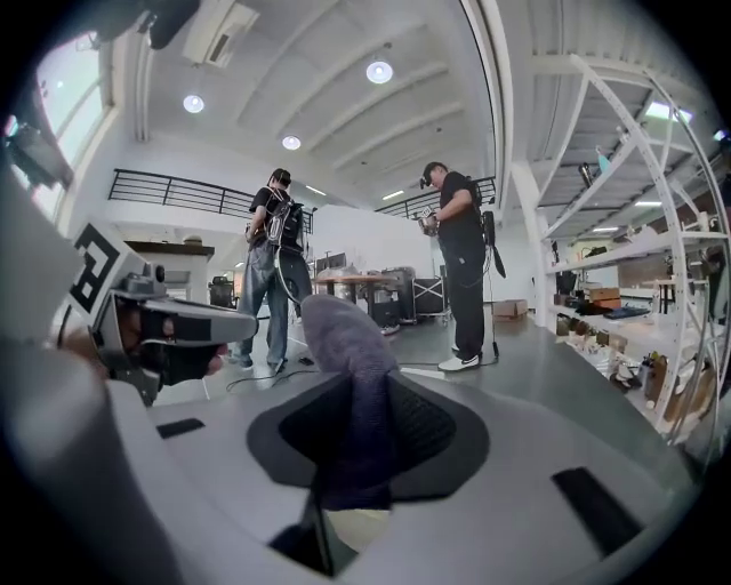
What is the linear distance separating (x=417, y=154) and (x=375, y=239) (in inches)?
175.37

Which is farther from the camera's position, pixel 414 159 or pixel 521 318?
pixel 414 159

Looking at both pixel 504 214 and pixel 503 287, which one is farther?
pixel 503 287

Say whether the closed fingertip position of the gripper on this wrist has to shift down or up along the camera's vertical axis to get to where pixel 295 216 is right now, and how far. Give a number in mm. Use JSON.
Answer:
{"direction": "up", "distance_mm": 665}

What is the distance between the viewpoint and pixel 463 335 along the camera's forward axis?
112.9 centimetres

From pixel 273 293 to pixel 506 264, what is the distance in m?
5.90

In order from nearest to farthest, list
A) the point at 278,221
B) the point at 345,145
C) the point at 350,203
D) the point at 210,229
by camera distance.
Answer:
the point at 278,221
the point at 210,229
the point at 345,145
the point at 350,203

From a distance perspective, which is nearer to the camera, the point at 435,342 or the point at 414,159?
the point at 435,342

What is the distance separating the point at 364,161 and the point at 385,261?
4881 millimetres

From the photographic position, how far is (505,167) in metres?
2.12

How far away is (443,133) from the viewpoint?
4.33m

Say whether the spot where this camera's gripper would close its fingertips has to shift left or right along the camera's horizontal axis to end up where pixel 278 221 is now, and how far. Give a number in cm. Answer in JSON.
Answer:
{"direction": "left", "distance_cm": 73.2}

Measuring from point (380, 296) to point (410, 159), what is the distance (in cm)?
641.3

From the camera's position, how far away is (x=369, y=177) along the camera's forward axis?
6950 millimetres

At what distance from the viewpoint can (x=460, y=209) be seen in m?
1.08

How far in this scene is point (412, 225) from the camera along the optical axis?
145.88 inches

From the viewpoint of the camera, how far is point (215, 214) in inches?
135.52

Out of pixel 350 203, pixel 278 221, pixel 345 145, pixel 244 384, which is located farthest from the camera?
pixel 350 203

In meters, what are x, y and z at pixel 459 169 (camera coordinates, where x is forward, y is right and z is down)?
(5.927, 3.920, -4.949)

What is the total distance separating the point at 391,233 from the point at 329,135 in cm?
436.6

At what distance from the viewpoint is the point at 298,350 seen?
178.9 centimetres

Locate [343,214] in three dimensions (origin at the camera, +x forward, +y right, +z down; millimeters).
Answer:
(4920, -708, -2182)

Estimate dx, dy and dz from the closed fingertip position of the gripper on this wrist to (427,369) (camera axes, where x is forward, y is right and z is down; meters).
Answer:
(1.093, 0.472, 0.579)

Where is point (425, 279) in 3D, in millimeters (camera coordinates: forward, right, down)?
(2732, 960, -123)

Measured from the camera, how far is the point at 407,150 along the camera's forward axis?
17.572 ft

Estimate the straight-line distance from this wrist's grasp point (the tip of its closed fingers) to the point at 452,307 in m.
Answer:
1.27

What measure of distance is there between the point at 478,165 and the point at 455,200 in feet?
22.95
